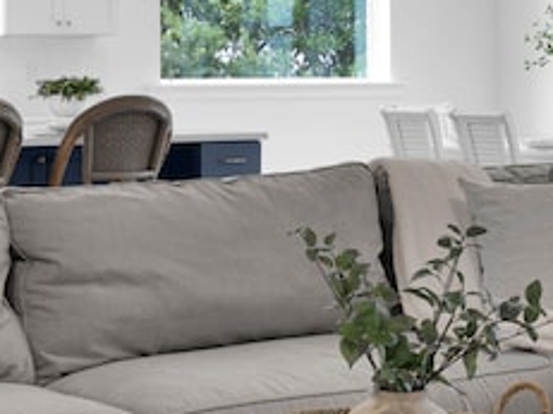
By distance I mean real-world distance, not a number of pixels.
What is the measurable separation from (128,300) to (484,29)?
7.28 meters

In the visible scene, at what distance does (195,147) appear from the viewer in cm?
695

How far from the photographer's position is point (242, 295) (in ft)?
12.5

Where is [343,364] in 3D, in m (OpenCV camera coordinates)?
(0.14, 0.33, 3.61)

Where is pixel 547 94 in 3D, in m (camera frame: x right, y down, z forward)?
(1.63, -0.69, 10.32)

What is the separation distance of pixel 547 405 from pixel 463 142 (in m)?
4.76

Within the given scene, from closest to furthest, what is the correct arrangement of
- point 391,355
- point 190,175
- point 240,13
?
point 391,355 → point 190,175 → point 240,13

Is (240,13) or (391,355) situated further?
(240,13)

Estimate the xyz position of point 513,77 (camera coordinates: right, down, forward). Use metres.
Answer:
(1.47, -0.81, 10.56)

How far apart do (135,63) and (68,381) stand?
19.6 ft

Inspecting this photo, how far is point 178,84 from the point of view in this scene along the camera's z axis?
9.45 m

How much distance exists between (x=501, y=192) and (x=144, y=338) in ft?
3.33

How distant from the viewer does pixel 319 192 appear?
13.3ft

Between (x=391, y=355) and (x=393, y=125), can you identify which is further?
(x=393, y=125)

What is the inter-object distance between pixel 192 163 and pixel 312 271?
308 centimetres

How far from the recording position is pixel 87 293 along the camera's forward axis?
3636 millimetres

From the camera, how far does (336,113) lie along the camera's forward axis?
398 inches

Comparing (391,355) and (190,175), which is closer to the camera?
(391,355)

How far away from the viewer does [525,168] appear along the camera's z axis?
446 centimetres

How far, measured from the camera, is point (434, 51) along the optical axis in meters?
10.5

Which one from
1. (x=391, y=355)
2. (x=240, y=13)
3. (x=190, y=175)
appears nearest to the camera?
(x=391, y=355)

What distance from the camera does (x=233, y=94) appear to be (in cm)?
970

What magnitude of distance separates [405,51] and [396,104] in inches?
13.1
